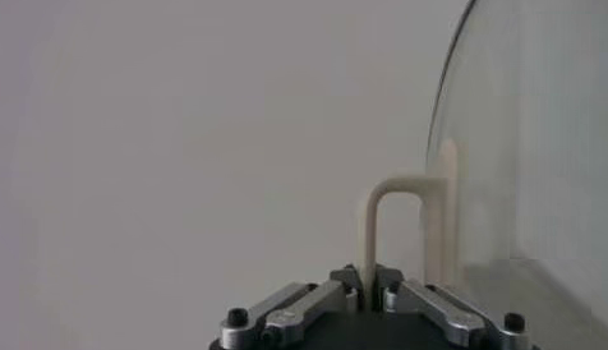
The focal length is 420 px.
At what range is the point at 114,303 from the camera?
0.570 meters

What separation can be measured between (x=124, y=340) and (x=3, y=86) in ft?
1.175

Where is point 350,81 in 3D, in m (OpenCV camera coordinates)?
(0.060, -0.119, 0.528)

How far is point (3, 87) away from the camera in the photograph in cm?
56.8

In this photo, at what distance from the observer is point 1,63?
0.566 metres

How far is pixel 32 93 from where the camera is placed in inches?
22.22

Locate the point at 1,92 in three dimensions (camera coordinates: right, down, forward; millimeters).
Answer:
(-380, -105, 569)

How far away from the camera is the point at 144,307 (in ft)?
1.858

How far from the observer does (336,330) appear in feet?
0.512

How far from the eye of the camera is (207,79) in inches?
21.38

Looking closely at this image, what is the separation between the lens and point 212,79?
54.3cm

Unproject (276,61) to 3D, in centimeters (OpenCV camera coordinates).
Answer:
(-3.3, -14.3, 53.4)

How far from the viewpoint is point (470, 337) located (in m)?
0.140
